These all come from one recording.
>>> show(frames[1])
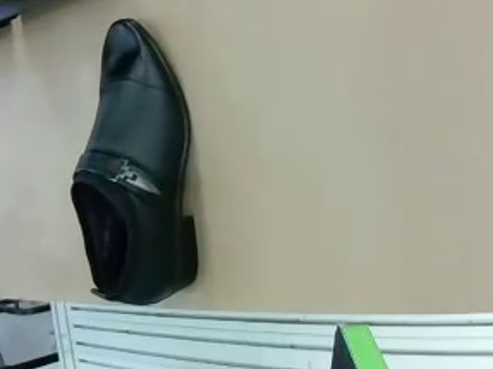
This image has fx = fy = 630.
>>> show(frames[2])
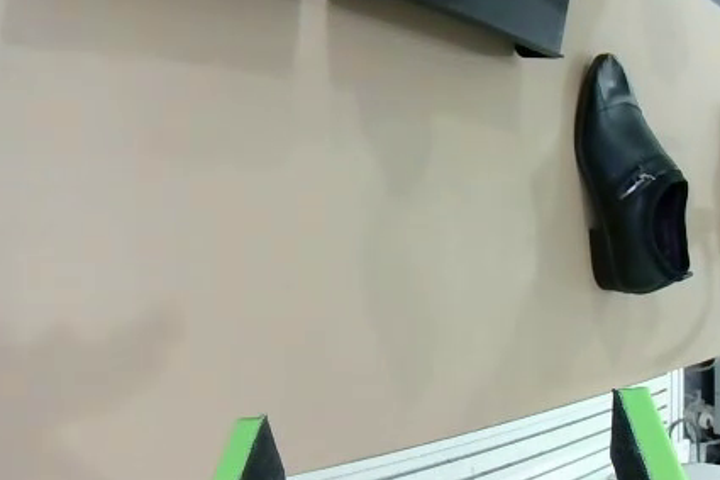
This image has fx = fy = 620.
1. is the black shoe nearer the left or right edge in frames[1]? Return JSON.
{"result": "left"}
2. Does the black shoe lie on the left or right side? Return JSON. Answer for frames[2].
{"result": "right"}
